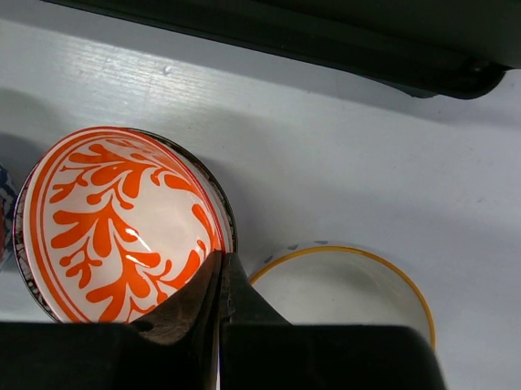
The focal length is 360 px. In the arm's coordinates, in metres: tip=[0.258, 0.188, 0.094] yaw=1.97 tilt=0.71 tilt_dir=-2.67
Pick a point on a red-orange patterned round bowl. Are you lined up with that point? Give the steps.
Red-orange patterned round bowl: at (122, 222)
Going straight down, the gripper lands at: (238, 223)
Offset right in the picture: about -0.061 m
Offset up in the picture: about 0.007 m
Picture right, in the arm's axes = (cos(yaw), sin(yaw)) = (cos(1.97), sin(1.97)) = (-0.389, 0.921)
Picture up, in the arm's axes = (-sin(yaw), cos(yaw)) = (-0.921, -0.389)
Move = offset right * picture right + offset up * picture up = -0.061 * (-0.389, 0.921) + 0.007 * (-0.921, -0.389) = (0.017, -0.059) m
Goal = tip + move = (0.258, 0.188) + (0.017, -0.059) = (0.275, 0.129) m
Distance to move = sqrt(0.017^2 + (-0.059)^2) = 0.061 m
Lined up (within 0.02 m)? 0.061 >= 0.02, so no
